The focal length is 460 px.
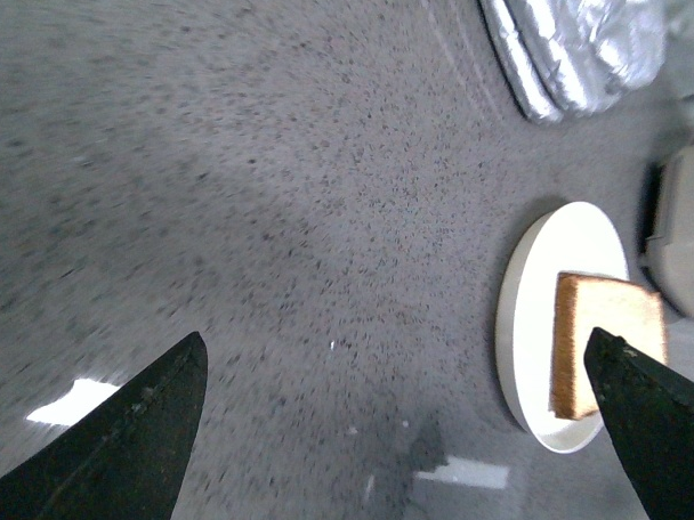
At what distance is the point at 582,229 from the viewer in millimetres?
361

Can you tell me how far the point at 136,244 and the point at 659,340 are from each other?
38.9 centimetres

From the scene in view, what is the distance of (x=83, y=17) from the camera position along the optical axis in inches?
5.94

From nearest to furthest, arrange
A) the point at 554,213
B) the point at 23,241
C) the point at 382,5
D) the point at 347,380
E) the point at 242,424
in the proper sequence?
the point at 23,241 < the point at 242,424 < the point at 347,380 < the point at 382,5 < the point at 554,213

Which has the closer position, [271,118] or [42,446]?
[42,446]

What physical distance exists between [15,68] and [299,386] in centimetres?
15.4

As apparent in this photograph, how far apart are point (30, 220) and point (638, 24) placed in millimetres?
395

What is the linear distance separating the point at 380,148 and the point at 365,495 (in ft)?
0.579

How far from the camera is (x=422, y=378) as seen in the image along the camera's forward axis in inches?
10.09

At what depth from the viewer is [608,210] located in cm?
43.6

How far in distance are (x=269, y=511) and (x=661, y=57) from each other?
40.6 centimetres

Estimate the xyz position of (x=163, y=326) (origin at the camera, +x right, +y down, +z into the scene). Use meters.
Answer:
(-0.066, 0.024, 0.164)

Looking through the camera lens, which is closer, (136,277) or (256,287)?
(136,277)

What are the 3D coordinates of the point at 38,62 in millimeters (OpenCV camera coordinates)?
(-97, -62, 142)

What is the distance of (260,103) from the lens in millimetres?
193

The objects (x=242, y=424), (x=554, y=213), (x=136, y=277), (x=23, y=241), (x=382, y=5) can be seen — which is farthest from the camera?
(x=554, y=213)

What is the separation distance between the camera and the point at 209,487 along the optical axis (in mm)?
175

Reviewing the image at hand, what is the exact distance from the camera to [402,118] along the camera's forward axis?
25.0 cm

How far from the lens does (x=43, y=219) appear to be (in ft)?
0.466

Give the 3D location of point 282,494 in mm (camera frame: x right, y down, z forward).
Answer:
(-28, 101, 195)

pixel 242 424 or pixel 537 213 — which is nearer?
pixel 242 424

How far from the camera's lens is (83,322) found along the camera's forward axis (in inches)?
5.84

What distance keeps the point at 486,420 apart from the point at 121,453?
10.63 inches
